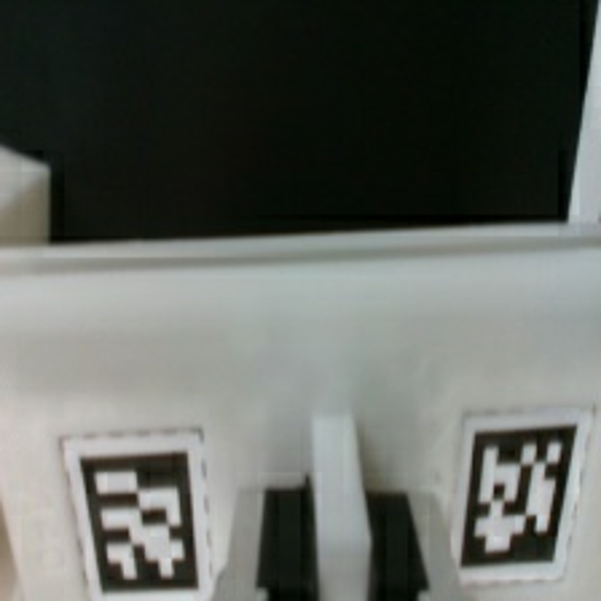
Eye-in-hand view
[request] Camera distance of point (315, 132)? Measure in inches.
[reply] 5.1 inches
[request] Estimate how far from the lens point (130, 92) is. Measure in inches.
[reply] 4.9 inches
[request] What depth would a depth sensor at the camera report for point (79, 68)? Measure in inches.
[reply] 4.8 inches
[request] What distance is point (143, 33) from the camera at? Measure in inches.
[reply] 4.8 inches
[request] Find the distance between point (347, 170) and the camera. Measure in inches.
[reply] 5.2 inches
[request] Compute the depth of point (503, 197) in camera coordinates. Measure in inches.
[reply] 5.4 inches
